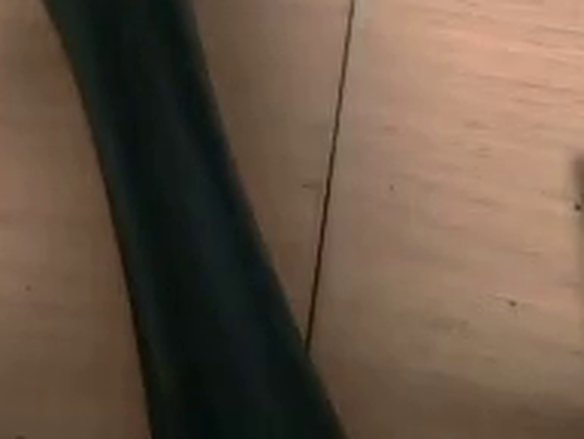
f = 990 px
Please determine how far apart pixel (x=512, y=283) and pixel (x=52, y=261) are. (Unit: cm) 6.6 centimeters
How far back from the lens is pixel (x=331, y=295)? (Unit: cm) 14.4 centimeters
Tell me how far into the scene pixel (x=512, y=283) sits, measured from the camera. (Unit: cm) 14.7 centimeters
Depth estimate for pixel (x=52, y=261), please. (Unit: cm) 14.0 centimeters
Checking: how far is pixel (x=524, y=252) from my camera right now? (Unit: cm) 14.9 centimeters
